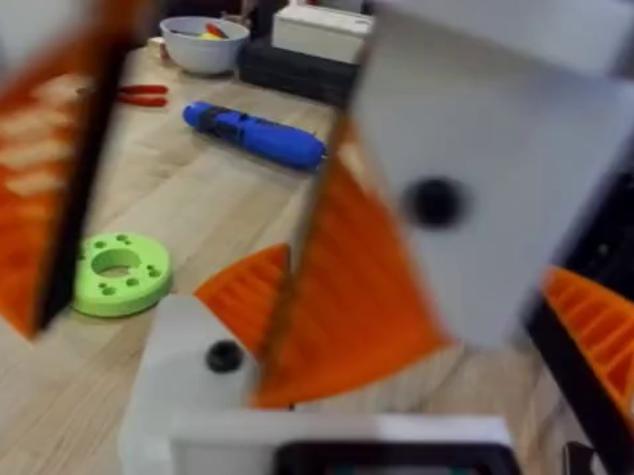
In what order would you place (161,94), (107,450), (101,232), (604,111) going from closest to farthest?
(604,111) < (107,450) < (101,232) < (161,94)

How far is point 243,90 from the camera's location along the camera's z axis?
80.9 centimetres

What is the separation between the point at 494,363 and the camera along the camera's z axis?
389mm

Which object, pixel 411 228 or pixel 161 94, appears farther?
pixel 161 94

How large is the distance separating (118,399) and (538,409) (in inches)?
11.60

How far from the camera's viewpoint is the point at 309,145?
57.4cm

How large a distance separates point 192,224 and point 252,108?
329 millimetres

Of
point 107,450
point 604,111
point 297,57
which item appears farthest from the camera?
point 297,57

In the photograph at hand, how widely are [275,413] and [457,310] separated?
0.136ft

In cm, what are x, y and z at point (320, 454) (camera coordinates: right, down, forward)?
(0.1, 4.1, 9.1)

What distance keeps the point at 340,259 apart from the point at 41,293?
0.081m

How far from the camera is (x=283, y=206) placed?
527 millimetres

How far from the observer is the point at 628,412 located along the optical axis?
112mm

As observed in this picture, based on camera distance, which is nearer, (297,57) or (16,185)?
(16,185)

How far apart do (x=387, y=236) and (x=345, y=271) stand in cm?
1.1

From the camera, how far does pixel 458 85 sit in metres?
0.076

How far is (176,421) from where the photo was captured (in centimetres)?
8.2

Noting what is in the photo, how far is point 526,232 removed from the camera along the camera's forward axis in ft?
0.286

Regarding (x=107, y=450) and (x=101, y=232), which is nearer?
(x=107, y=450)

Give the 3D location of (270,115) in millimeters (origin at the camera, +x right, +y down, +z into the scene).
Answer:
(-72, -186, 732)

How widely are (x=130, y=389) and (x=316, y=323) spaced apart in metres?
0.252

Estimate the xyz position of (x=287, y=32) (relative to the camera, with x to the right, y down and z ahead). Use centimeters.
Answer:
(-5.0, -34.4, 80.8)

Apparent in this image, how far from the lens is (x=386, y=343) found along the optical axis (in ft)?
0.355
